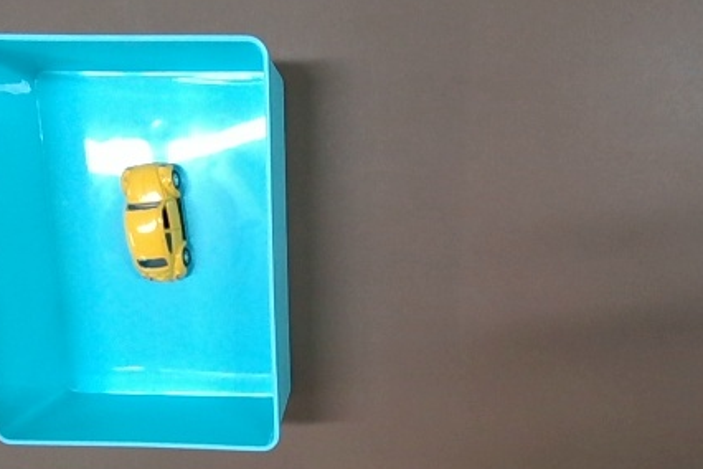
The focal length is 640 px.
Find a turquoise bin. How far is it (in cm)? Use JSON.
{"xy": [99, 354], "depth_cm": 61.9}
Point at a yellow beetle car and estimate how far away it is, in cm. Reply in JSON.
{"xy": [155, 225], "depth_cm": 55.6}
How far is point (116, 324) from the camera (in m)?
0.61
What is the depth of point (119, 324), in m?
0.61
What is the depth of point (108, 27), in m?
0.55
